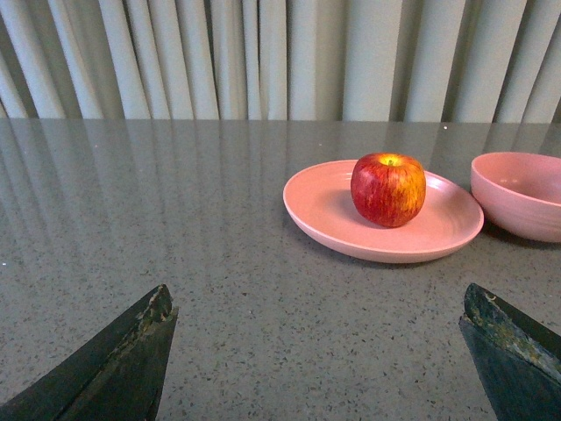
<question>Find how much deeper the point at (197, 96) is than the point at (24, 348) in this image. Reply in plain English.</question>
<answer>0.469m.</answer>
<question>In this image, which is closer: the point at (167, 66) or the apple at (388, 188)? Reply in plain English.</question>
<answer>The apple at (388, 188) is closest.</answer>
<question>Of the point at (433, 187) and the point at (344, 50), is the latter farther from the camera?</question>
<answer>yes</answer>
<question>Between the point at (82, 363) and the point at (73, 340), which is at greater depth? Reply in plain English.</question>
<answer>The point at (73, 340) is more distant.</answer>
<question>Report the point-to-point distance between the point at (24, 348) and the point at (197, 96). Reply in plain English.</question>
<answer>Estimated: 0.569m.</answer>
